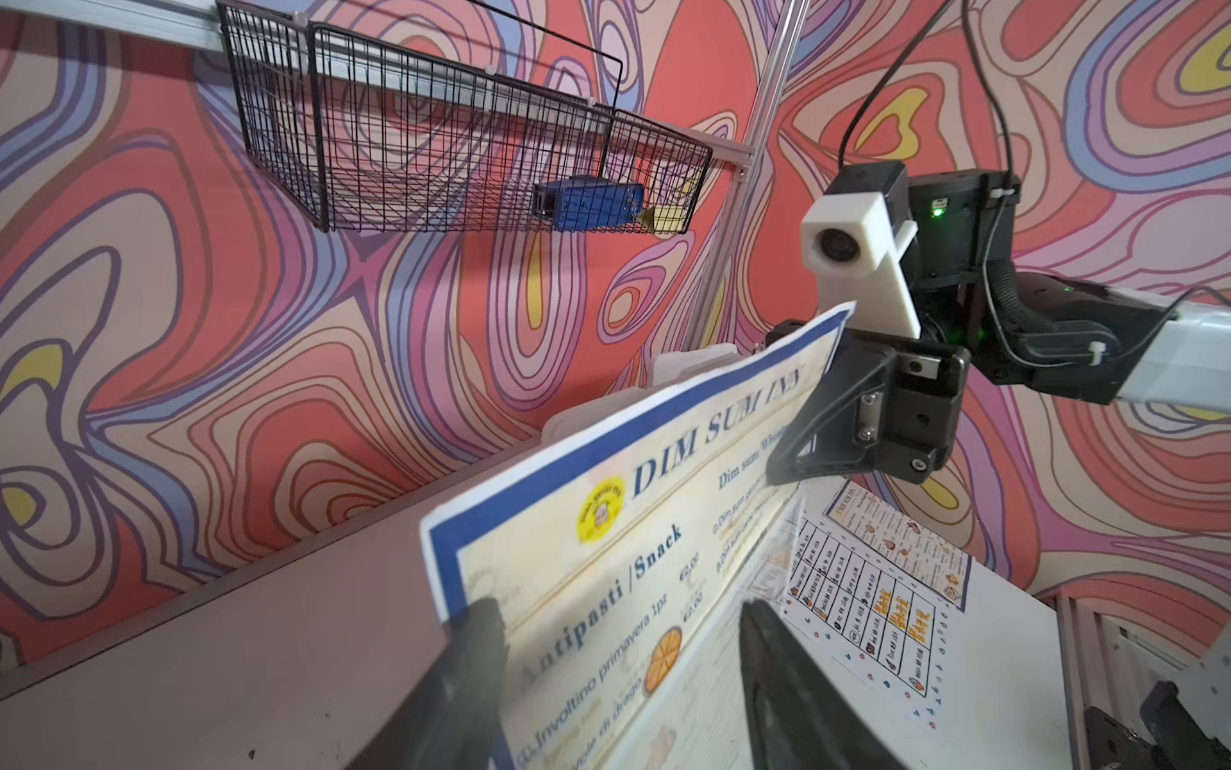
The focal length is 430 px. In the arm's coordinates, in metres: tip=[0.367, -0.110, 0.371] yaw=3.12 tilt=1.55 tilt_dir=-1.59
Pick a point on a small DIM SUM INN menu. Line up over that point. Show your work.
Small DIM SUM INN menu: at (609, 533)
Where the gripper would land: (582, 739)
Offset right in the image ≈ -0.003 m
Offset up in the image ≈ 0.019 m
Image right, in the arm's axes = (cos(yaw), sin(yaw)) = (cos(3.12), sin(3.12)) = (-1.000, 0.022)
Image up, in the arm's axes = (-sin(yaw), cos(yaw)) = (-0.022, -1.000)
Move = offset right × image right + offset up × image up = -0.003 × (-1.000, 0.022) + 0.019 × (-0.022, -1.000) = (0.003, -0.019) m
Target = tip + move = (0.367, -0.110) + (0.003, -0.019) = (0.370, -0.129) m
Distance to move = √(0.003² + (-0.019)²) = 0.019 m
Already lined up (within 0.02 m)? 0.019 < 0.02, so yes
